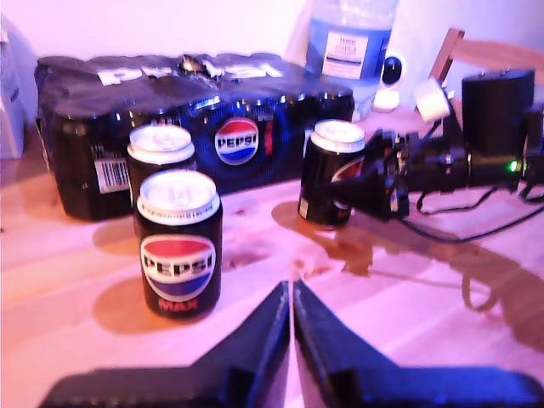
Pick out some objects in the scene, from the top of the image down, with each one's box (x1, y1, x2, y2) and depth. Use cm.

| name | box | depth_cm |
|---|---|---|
| large clear plastic bottle | [306, 0, 399, 121] | 67.2 |
| wooden chair | [429, 28, 544, 86] | 83.7 |
| white round camera | [372, 50, 406, 112] | 84.5 |
| black pepsi multipack | [36, 54, 354, 220] | 46.8 |
| black pepsi can | [127, 124, 196, 202] | 33.7 |
| black pepsi can | [134, 170, 223, 319] | 26.5 |

